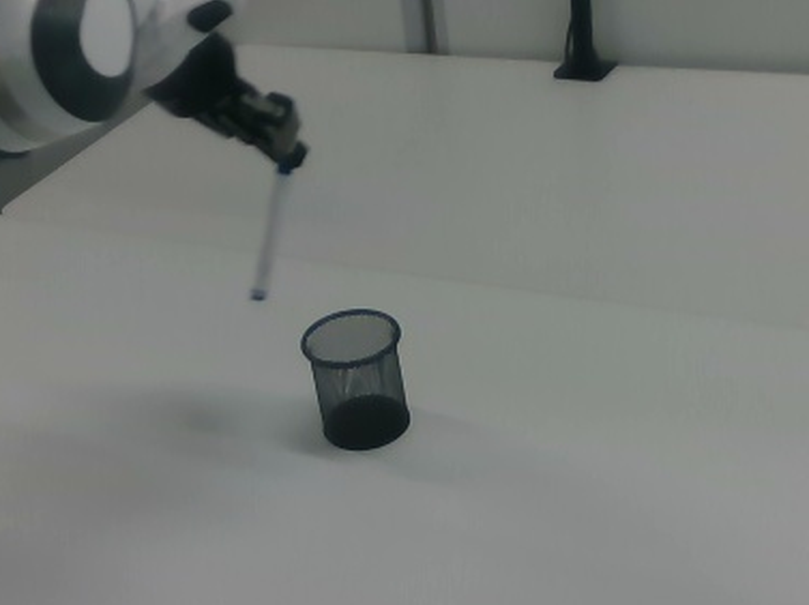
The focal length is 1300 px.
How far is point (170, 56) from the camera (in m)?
0.96
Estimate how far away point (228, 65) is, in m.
1.01
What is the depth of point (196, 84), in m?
0.99
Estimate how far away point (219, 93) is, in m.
1.01
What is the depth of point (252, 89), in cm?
102.4
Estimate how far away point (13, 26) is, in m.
0.83
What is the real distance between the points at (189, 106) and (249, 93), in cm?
5.1
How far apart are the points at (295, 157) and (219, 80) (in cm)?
12.7
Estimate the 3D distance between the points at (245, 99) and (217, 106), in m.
0.03
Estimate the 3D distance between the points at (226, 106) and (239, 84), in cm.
2.5
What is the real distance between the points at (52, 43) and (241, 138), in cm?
29.4
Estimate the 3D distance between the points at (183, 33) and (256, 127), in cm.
13.5
